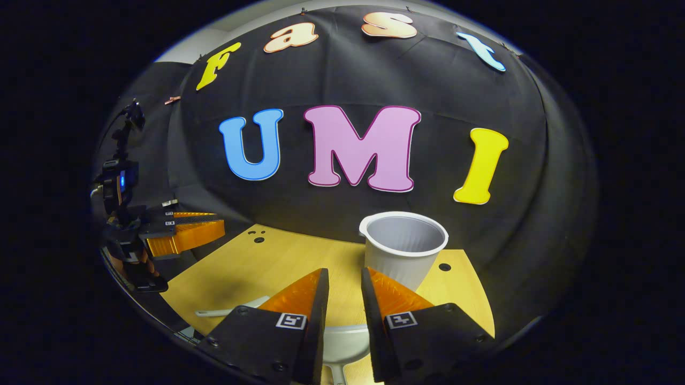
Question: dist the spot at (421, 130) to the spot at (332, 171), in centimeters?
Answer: 32.8cm

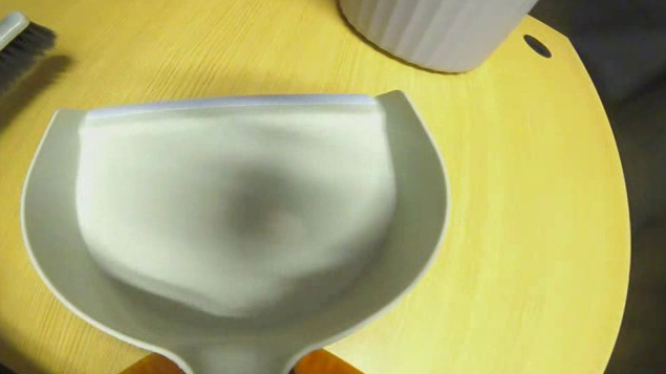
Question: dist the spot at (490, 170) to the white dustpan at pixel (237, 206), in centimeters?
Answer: 23.6cm

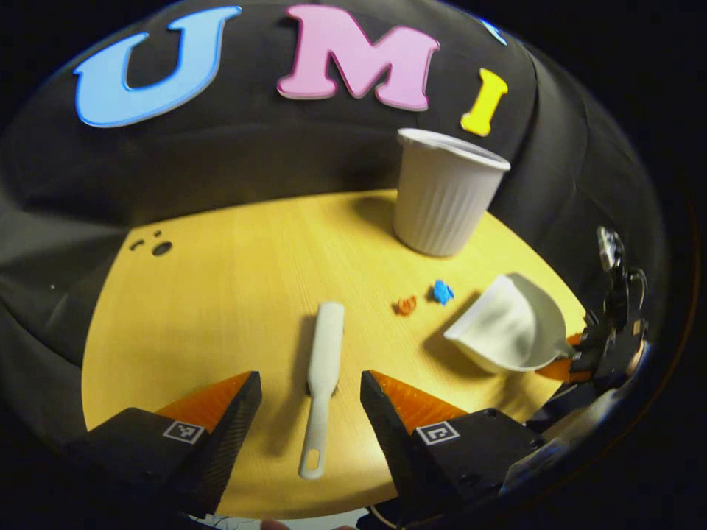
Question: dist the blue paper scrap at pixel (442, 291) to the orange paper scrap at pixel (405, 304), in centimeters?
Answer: 7.2cm

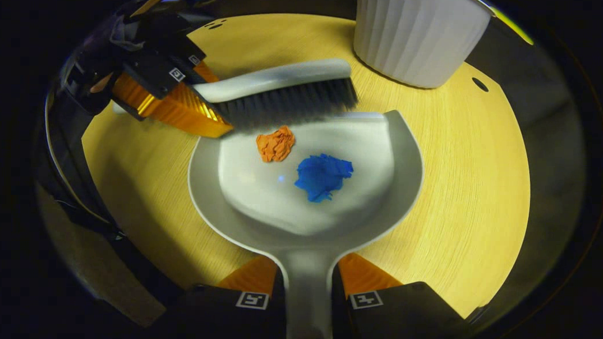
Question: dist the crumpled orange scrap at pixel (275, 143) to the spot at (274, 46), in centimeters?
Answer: 27.4cm

